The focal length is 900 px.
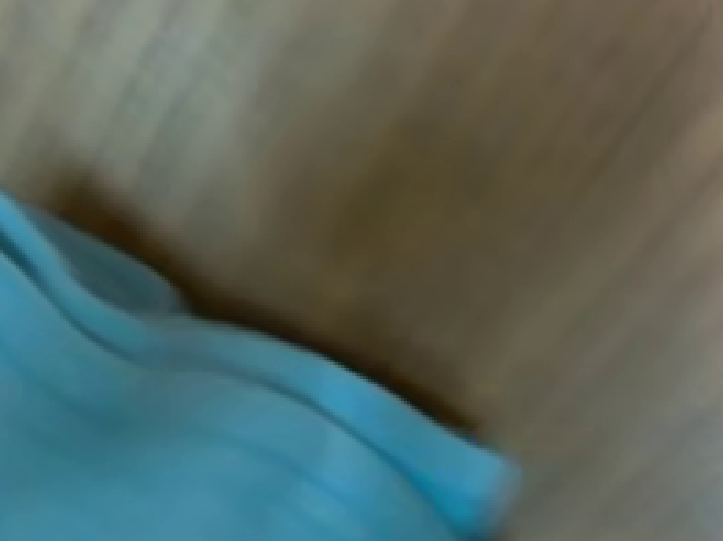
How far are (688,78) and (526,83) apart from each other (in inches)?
0.91

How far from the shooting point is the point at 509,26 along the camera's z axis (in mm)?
145

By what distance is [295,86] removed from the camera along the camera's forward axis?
144mm

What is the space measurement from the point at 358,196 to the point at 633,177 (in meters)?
0.041

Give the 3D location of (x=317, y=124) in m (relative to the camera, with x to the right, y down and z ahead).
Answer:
(-0.008, -0.023, 0.145)

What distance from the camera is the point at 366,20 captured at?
0.471 ft

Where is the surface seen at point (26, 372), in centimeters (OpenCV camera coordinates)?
(-5.7, 1.7, 14.4)

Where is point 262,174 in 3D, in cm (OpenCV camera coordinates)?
(-1.6, -1.5, 14.6)

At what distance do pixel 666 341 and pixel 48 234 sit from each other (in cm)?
10.1

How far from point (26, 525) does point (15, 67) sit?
7.9 cm

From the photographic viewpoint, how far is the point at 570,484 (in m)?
0.157

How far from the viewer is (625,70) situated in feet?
0.484

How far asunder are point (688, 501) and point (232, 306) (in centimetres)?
8.2

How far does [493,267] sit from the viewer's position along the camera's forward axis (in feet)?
0.495

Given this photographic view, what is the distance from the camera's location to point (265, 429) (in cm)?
15.0

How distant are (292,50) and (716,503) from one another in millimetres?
101

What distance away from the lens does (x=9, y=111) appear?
0.141 m

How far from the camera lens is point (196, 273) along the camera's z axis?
0.148m
